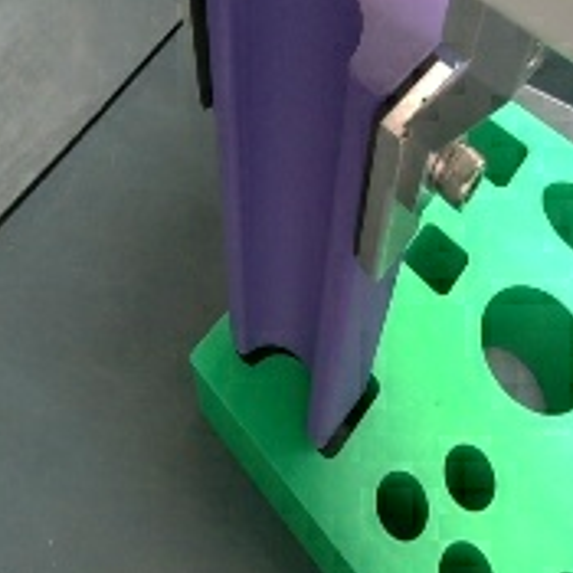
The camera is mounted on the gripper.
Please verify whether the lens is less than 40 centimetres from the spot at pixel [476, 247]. yes
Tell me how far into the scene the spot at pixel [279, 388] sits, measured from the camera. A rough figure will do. 24 centimetres
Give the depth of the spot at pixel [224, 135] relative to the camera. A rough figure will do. 17 centimetres
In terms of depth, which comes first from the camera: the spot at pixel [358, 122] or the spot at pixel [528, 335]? the spot at pixel [358, 122]
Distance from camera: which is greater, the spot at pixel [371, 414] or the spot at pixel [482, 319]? the spot at pixel [482, 319]
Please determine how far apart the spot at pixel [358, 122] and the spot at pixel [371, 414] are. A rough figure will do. 14 centimetres
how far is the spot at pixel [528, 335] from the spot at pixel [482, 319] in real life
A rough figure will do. 3 centimetres
